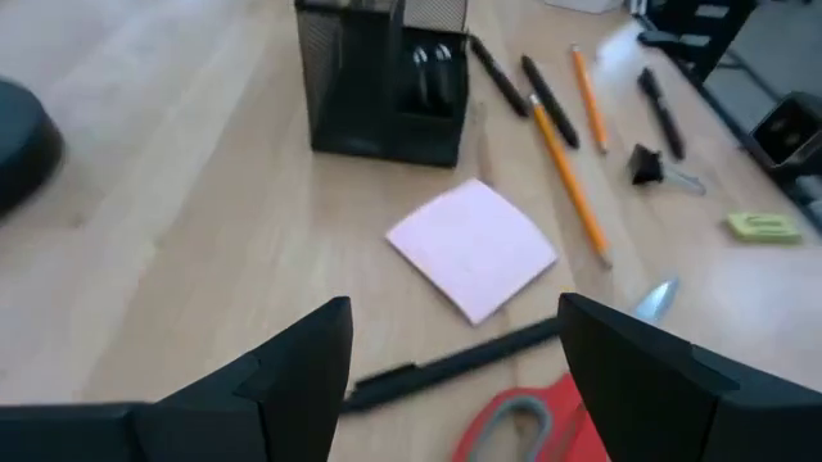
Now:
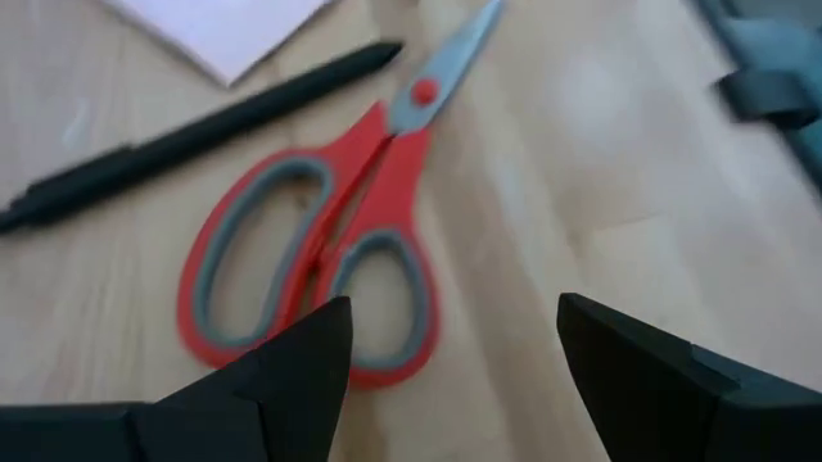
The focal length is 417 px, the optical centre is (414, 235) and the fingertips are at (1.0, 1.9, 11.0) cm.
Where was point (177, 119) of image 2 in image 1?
[443, 349]
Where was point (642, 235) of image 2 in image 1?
out of view
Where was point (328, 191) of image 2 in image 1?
[548, 428]
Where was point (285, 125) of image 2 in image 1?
[508, 365]
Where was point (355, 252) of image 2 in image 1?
out of view
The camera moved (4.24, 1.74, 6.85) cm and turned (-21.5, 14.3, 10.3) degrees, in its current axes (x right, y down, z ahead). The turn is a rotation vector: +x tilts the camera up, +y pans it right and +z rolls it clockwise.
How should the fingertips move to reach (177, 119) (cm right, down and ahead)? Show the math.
Same point in image 1: (443, 349)
Lens distortion: small
Corrected for the turn = (443, 349) rotated by (21.5, -14.3, -10.3) degrees = (344, 193)
Parallax in x = 344 - 177 = 167 px
Pixels from centre = 344 - 414 = -70 px
Depth = (focal length · move right - pixels from centre · move ahead) / parallax = (417 · 4.24 - (-70) · 6.85) / 167 = (1768.08 - (-479.5)) / 167 = 2247.58 / 167 = 13.5 cm
Right of the camera = (x - centre x) · depth / focal length = (177 - 414) · 13.5 / 417 = -7.7 cm
Down from the camera = (y - centre y) · depth / focal length = (119 - 235) · 13.5 / 417 = -3.8 cm
Offset = (right, down, depth) - fingertips = (-7.7, -3.8, 13.5) - (1.0, 1.9, 11.0) = (-8.7, -5.7, 2.5) cm
Would closing now pinch that exact spot? no
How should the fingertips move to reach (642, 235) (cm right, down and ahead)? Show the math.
Same point in image 1: out of view, so can't triangulate
Depth ≈ 16.1 cm
Right of the camera = (x - centre x) · depth / focal length = (642 - 414) · 16.1 / 417 = 8.8 cm
Down from the camera = (y - centre y) · depth / focal length = (235 - 235) · 16.1 / 417 = 0.0 cm
Offset = (right, down, depth) - fingertips = (8.8, 0.0, 16.1) - (1.0, 1.9, 11.0) = (7.8, -1.9, 5.1) cm
Would closing now pinch that exact spot? no
